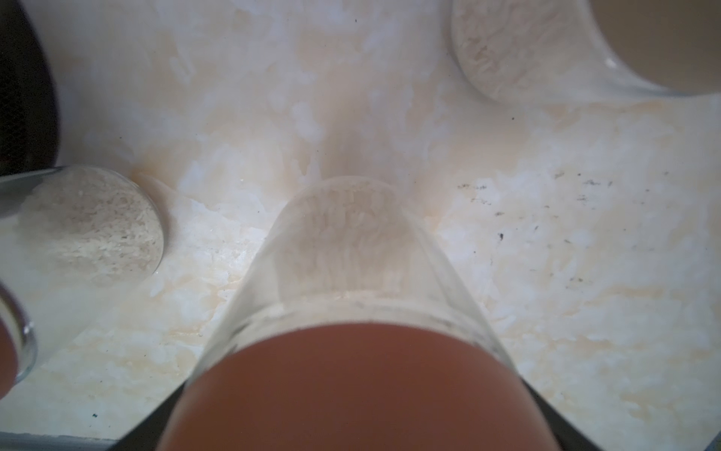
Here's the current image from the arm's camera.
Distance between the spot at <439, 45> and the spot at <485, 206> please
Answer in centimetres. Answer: about 9.9 centimetres
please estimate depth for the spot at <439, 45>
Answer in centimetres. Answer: about 14.3 centimetres
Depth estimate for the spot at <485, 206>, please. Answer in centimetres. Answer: about 17.5 centimetres
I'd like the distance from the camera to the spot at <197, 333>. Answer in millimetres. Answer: about 215 millimetres
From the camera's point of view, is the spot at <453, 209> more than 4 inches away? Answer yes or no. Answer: yes
